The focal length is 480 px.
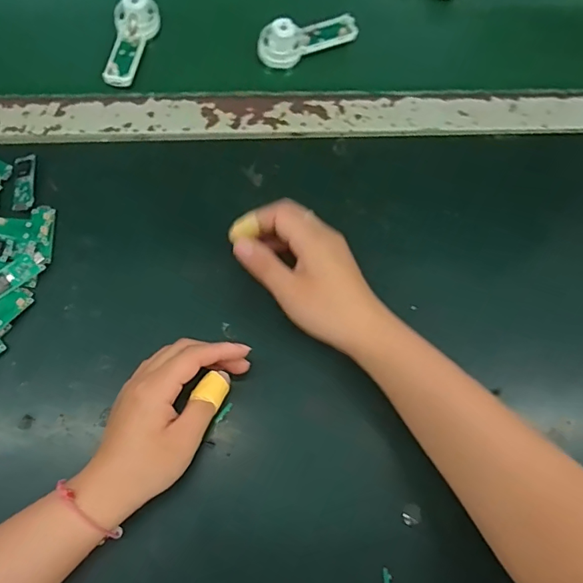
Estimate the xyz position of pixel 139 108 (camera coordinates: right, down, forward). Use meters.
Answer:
(-0.141, -0.162, 0.434)

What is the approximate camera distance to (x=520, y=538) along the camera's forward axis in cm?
30.2

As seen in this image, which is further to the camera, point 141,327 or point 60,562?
point 141,327

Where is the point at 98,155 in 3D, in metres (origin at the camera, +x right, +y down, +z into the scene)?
(-0.170, -0.116, 0.409)

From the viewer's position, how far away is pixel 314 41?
0.486 meters

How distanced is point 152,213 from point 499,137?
317mm

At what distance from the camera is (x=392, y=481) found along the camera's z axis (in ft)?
1.147

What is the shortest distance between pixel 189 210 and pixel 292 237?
0.105 meters

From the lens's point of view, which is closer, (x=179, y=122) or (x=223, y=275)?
(x=223, y=275)

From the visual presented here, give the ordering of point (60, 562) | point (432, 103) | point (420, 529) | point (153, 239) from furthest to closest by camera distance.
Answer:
point (432, 103), point (153, 239), point (420, 529), point (60, 562)

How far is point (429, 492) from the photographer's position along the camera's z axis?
0.344m

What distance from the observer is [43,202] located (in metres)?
0.384

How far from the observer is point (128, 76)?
440mm

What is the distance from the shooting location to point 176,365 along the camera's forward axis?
29.5 cm

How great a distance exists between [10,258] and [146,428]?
0.629ft

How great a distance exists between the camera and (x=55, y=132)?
411 mm

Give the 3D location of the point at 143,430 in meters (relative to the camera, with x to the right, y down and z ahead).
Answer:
(-0.091, 0.084, 0.273)

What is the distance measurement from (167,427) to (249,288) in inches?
5.57

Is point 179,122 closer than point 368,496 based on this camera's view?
No

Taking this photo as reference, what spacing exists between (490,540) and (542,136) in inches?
13.99

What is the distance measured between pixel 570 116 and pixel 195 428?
44.0 cm

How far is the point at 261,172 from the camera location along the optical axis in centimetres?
42.7

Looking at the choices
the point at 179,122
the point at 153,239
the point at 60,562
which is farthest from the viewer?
the point at 179,122
